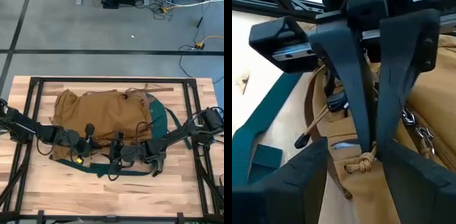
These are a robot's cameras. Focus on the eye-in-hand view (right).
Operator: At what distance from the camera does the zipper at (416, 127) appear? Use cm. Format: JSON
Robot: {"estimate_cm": 16}
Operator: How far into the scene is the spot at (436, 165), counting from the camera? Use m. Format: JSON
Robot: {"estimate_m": 0.07}
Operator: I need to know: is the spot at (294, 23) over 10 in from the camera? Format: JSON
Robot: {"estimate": false}
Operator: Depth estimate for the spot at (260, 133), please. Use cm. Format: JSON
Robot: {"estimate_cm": 22}
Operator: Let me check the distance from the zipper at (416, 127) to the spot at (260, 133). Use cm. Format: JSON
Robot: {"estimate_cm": 16}
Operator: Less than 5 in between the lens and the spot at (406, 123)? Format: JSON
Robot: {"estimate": false}
